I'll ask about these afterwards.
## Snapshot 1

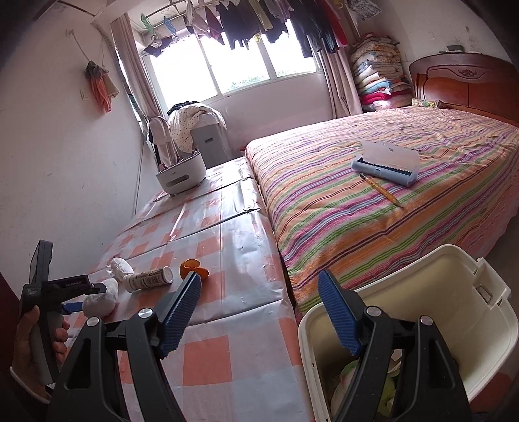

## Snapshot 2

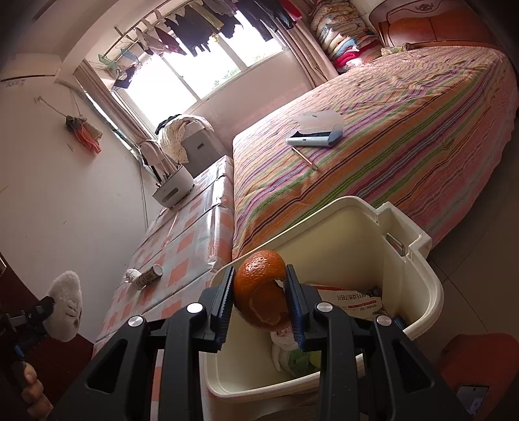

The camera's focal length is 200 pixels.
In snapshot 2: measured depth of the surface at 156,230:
811 millimeters.
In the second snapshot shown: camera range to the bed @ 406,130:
268 millimeters.
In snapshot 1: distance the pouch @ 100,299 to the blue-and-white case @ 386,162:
600 millimeters.
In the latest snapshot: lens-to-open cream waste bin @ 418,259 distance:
114 millimeters.
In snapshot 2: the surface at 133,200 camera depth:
1258 millimeters.
